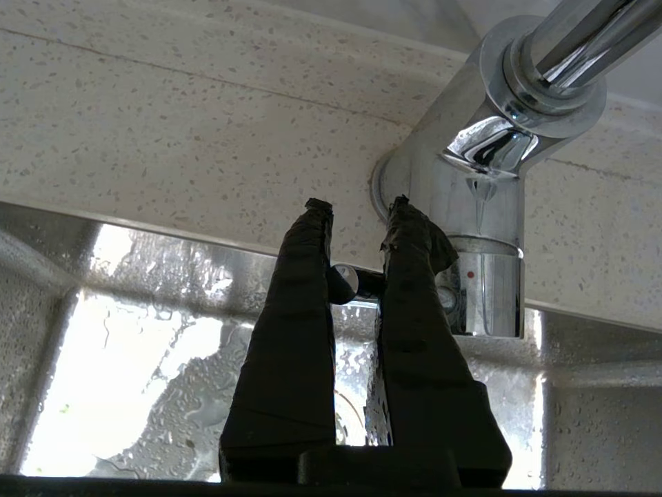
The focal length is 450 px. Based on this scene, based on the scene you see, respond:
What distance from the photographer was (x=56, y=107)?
25.0cm

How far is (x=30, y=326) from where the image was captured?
0.339m

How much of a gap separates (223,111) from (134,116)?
2.05 inches

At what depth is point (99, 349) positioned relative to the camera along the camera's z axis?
15.73 inches

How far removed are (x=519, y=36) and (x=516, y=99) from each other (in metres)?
0.023

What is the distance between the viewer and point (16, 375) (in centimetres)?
33.3

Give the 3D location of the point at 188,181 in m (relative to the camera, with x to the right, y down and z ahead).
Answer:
(-0.082, -0.038, 0.255)

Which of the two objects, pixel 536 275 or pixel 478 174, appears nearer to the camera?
pixel 478 174

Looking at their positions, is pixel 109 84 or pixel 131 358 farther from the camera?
pixel 131 358

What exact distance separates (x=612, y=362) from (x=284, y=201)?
0.306 metres

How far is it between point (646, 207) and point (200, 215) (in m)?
0.282

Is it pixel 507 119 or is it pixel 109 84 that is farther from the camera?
pixel 109 84

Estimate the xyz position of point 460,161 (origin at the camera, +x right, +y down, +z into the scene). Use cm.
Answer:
(5.4, -3.6, 19.2)

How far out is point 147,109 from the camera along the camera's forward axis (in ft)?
0.850

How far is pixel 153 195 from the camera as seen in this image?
25.1 centimetres

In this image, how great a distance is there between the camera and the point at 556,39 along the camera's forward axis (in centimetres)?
14.8

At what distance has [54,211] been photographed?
241mm
